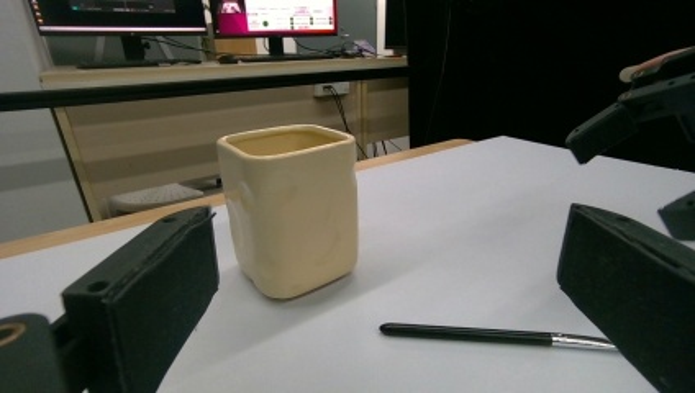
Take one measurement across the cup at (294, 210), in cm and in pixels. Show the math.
Real size ≈ 13.2 cm
Edges: (283, 126), (306, 291)
Apparent size = √((306 − 283)² + (291 − 126)²) = 167 px
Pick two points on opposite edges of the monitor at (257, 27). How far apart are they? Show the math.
Real size ≈ 61.0 cm
Edges: (213, 27), (336, 27)
Apparent size = 336 − 213 = 123 px
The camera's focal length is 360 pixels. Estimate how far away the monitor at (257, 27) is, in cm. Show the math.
Distance = focal length × real size ÷ apparent size = 360 × 61.0 ÷ 123 = 178.5 cm
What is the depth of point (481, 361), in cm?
20.4
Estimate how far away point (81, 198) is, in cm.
121.6
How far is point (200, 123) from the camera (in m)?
1.387
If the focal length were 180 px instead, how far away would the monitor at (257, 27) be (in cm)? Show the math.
Distance = focal length × real size ÷ apparent size = 180 × 61.0 ÷ 123 = 89.3 cm
